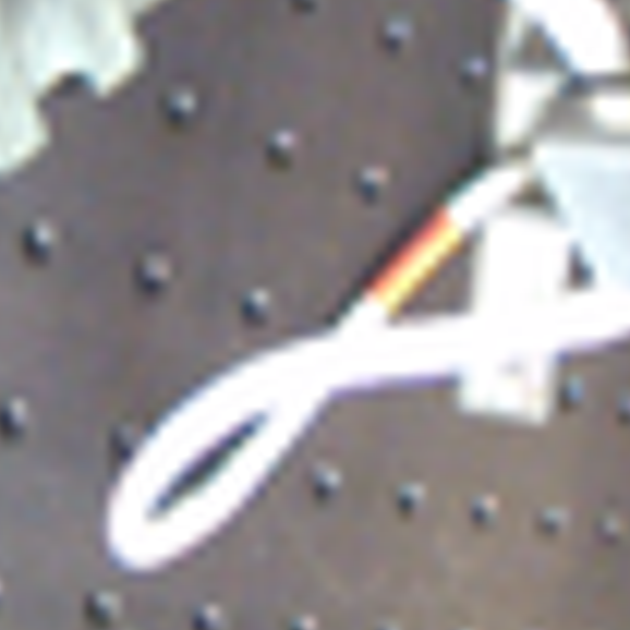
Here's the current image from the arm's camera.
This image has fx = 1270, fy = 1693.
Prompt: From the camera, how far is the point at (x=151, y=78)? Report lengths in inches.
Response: 9.3

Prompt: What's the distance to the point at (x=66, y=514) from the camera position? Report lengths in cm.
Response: 23.4

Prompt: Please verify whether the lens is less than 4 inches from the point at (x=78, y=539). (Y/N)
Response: N

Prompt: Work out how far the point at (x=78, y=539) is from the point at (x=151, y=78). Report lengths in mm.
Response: 67

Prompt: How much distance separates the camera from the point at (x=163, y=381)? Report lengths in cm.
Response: 24.4

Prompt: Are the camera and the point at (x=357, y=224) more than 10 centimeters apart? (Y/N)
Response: Y

